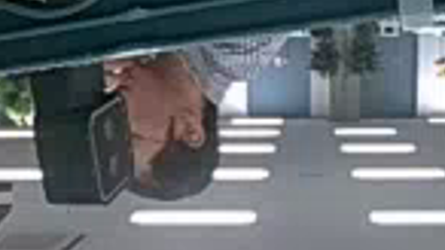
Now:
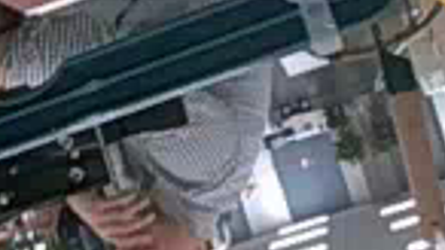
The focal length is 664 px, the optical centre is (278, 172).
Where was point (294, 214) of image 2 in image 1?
[251, 109]
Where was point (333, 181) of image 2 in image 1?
[299, 88]
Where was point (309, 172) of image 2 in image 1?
[280, 71]
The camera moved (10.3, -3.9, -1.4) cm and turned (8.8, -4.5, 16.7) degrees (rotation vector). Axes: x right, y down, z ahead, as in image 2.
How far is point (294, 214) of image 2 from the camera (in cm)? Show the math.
In image 1: (251, 109)
Lens distortion: small
Without the rotation = (251, 109) rotated by (-8.8, 4.5, -16.7) degrees = (300, 213)
Parallax in x = 300 - 294 = 6 px, too small to triangulate
Estimated depth ≈ 693.1 cm
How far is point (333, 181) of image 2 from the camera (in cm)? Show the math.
In image 1: (299, 88)
Lens distortion: small
Without the rotation = (299, 88) rotated by (-8.8, 4.5, -16.7) degrees = (340, 179)
Parallax in x = 340 - 333 = 7 px, too small to triangulate
Estimated depth ≈ 711.3 cm
